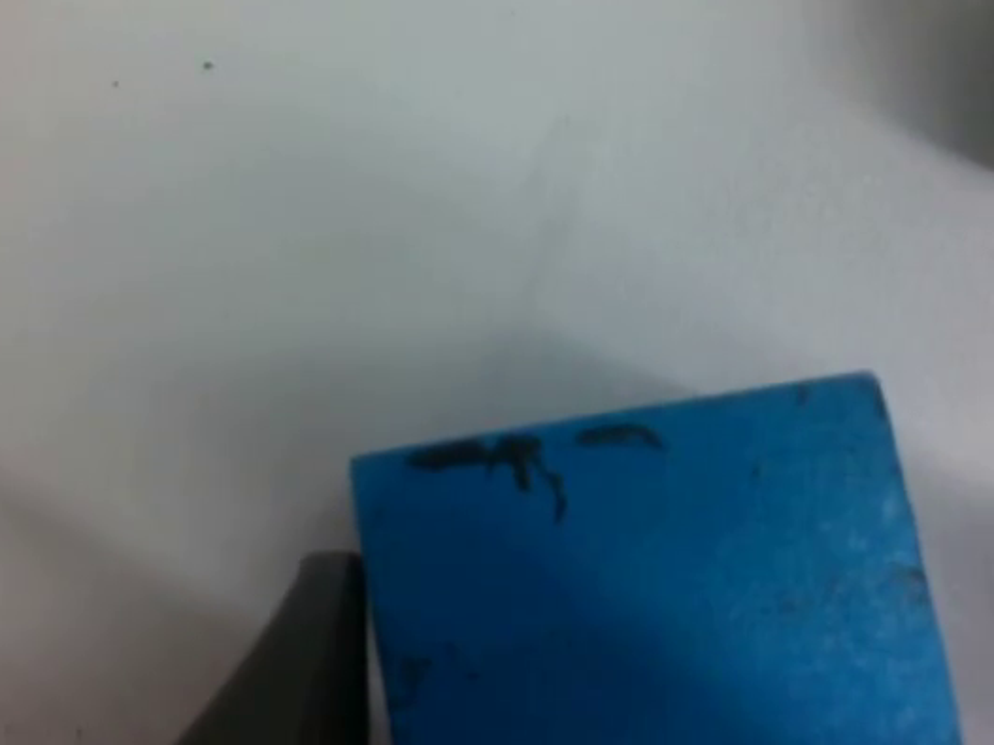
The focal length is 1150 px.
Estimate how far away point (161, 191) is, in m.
0.160
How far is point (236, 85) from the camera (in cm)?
16.2
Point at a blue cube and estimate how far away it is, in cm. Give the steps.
Pixel: (646, 576)
Edge pixels: (379, 645), (920, 556)
Size in pixels = sqrt((920 - 379)^2 + (645 - 556)^2) = 548 px
Physical size: about 4.8 cm
Depth = focal length * physical size / size in pixels = 1150 * 4.8 / 548 = 10.1 cm
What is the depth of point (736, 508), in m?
0.102
